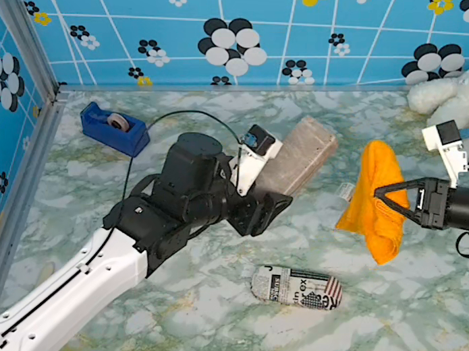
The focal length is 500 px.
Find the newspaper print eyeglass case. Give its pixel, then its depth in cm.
(306, 288), 87.1 cm
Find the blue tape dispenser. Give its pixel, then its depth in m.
(119, 133), 1.072 m
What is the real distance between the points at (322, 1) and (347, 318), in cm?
65.7
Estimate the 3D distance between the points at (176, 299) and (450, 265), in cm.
51.5
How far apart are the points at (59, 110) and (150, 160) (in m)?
0.298
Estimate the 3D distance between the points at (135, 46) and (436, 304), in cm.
84.5
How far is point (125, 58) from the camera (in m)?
1.202
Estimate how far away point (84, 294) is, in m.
0.483
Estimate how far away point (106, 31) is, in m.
1.141
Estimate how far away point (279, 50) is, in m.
1.191
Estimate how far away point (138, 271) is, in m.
0.533
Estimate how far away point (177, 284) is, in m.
0.917
